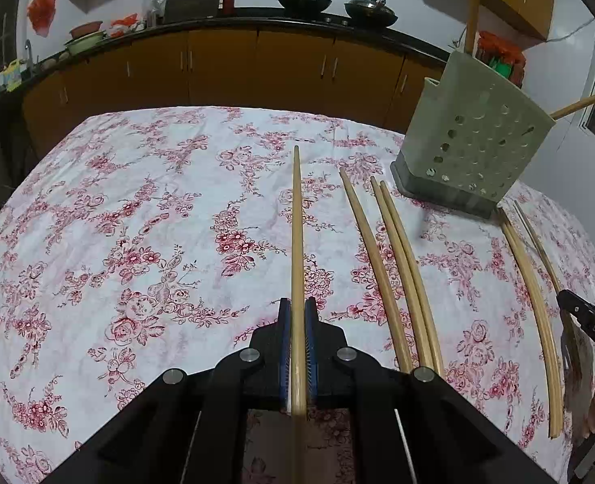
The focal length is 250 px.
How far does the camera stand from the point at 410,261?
15.8 centimetres

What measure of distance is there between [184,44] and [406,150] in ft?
4.391

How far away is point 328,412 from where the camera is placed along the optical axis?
0.097m

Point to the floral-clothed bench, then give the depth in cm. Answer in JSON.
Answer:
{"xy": [96, 232], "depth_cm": 13.8}

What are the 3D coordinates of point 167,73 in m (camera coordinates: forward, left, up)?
(0.999, 0.714, 0.922)

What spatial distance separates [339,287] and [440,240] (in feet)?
0.341

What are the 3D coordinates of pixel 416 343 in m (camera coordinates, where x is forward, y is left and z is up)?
(0.124, -0.069, -0.059)

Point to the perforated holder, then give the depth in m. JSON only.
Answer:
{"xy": [471, 150], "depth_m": 0.164}

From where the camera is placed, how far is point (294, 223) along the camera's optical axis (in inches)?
6.50

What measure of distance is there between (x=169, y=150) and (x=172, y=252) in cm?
12.8

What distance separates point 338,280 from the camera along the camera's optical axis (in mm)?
145

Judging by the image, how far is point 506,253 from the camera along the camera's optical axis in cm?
18.8

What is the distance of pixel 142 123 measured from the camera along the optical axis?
24.7 centimetres

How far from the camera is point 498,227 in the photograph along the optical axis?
21.4 cm

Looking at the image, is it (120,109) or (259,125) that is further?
(120,109)

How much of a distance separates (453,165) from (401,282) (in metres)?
0.120

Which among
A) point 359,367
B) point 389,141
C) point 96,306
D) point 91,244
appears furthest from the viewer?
point 389,141

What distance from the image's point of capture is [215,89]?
1109mm

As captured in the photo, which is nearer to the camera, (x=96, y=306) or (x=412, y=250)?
(x=96, y=306)
